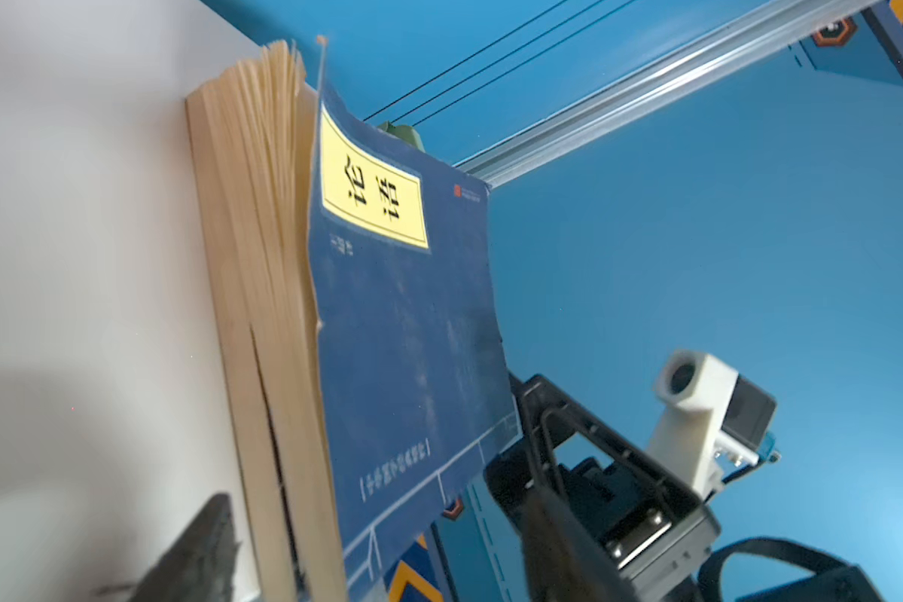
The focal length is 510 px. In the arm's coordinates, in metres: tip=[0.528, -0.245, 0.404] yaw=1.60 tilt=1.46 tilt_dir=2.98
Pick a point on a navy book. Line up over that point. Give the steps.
Navy book: at (419, 407)
Where the gripper would land: (220, 571)
Offset right in the image ≈ 0.050 m
Offset up in the image ≈ 0.055 m
Image right, in the arm's axes = (cos(yaw), sin(yaw)) = (cos(1.60), sin(1.60)) = (-0.029, 1.000)
Image up, in the arm's axes = (-sin(yaw), cos(yaw)) = (-1.000, -0.029)
Move = offset right × image right + offset up × image up = 0.050 × (-0.029, 1.000) + 0.055 × (-1.000, -0.029) = (-0.056, 0.048) m
Target = tip + move = (0.528, -0.245) + (-0.056, 0.048) = (0.472, -0.197) m
Distance to move = √((-0.056)² + 0.048²) = 0.074 m
Already lined up (within 0.02 m)? 0.074 ≥ 0.02, so no
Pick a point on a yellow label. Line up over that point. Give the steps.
Yellow label: at (368, 191)
Where the gripper would land: (220, 571)
Offset right in the image ≈ 0.003 m
Offset up in the image ≈ 0.109 m
Image right, in the arm's axes = (cos(yaw), sin(yaw)) = (cos(1.60), sin(1.60)) = (-0.029, 1.000)
Image up, in the arm's axes = (-sin(yaw), cos(yaw)) = (-1.000, -0.029)
Move = offset right × image right + offset up × image up = 0.003 × (-0.029, 1.000) + 0.109 × (-1.000, -0.029) = (-0.109, 0.000) m
Target = tip + move = (0.528, -0.245) + (-0.109, 0.000) = (0.419, -0.245) m
Distance to move = √((-0.109)² + 0.000²) = 0.109 m
Already lined up (within 0.02 m)? 0.109 ≥ 0.02, so no
